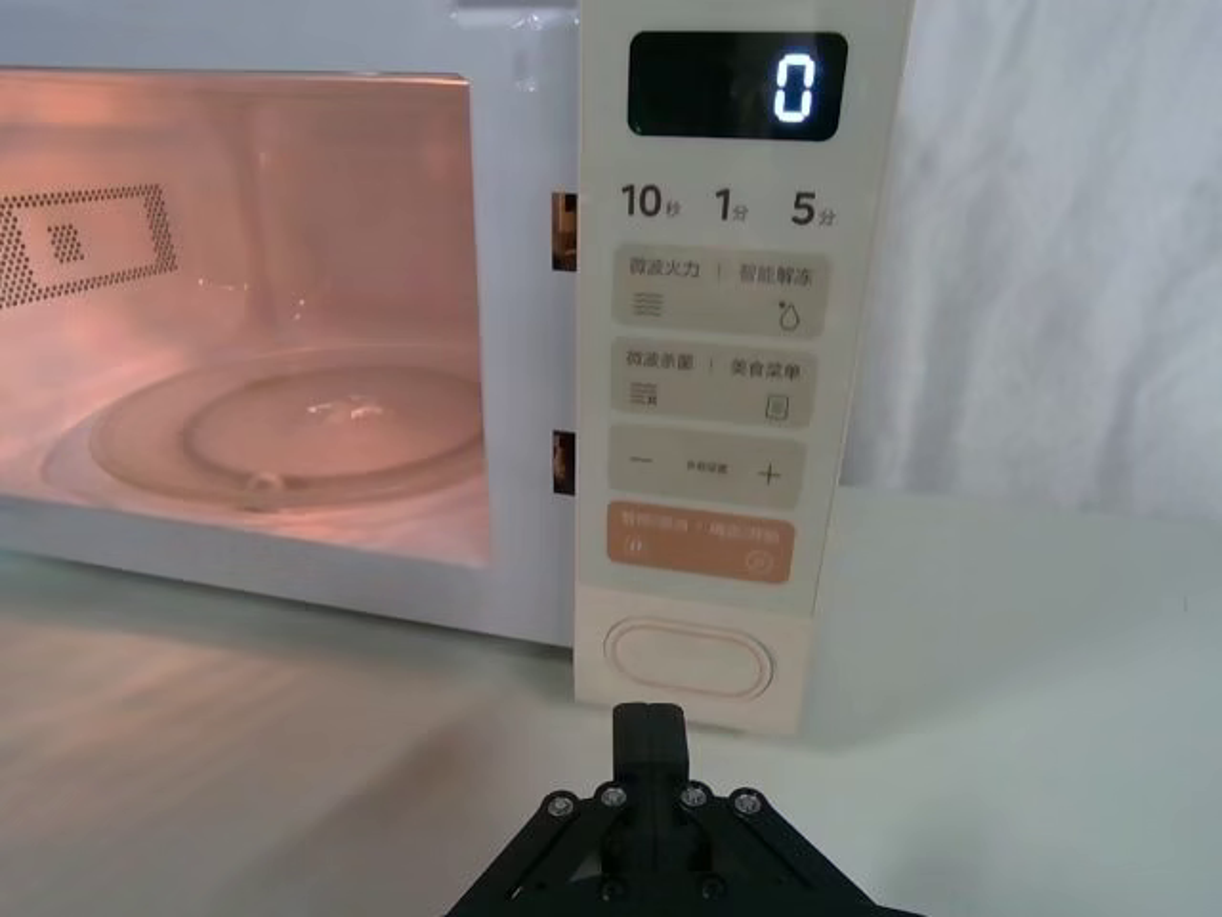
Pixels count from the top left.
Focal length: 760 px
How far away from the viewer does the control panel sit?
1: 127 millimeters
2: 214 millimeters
2
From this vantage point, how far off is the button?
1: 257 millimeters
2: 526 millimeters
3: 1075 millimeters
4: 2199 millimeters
1
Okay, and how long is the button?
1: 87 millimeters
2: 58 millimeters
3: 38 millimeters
2
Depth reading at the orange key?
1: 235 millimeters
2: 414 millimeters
1
